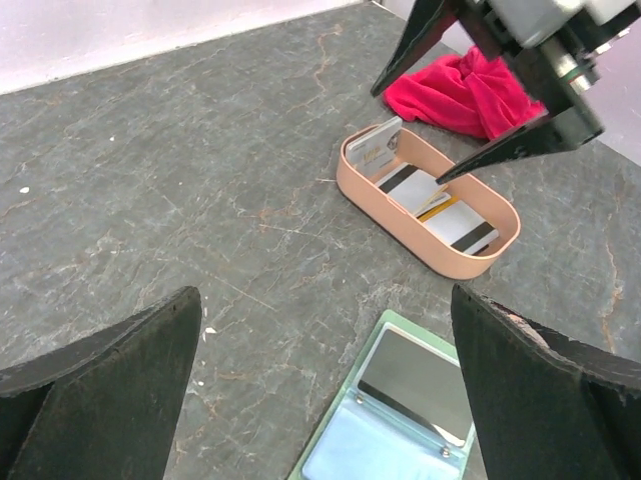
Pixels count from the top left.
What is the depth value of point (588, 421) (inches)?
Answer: 2.7 in
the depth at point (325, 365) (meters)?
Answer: 0.339 m
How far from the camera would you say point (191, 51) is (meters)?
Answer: 0.584 m
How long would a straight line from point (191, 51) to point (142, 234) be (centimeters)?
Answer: 31.6 cm
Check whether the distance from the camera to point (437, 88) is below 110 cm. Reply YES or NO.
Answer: YES
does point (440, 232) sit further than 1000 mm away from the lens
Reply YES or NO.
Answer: NO
